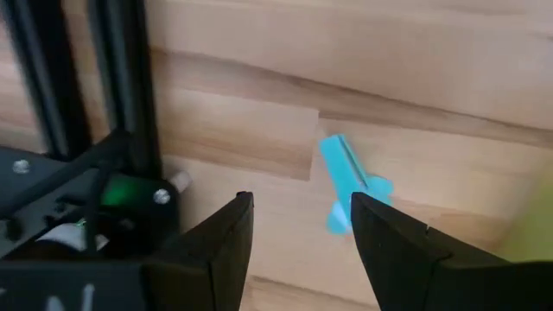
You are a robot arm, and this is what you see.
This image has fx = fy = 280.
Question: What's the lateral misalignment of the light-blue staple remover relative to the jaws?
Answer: 2.6 cm right

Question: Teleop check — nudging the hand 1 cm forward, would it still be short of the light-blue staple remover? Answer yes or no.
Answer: yes

